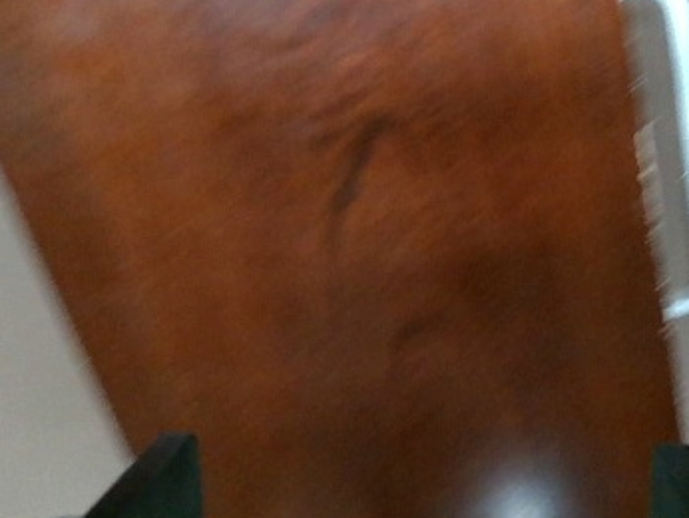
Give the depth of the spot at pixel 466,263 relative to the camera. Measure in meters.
0.320 m.
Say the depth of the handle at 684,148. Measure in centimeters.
49.3 cm.
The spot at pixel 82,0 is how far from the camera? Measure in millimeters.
293 mm.
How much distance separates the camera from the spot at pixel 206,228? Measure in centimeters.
32.5 cm.
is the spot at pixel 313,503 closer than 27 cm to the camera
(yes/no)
No.
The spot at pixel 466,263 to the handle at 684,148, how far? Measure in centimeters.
25.7 cm.
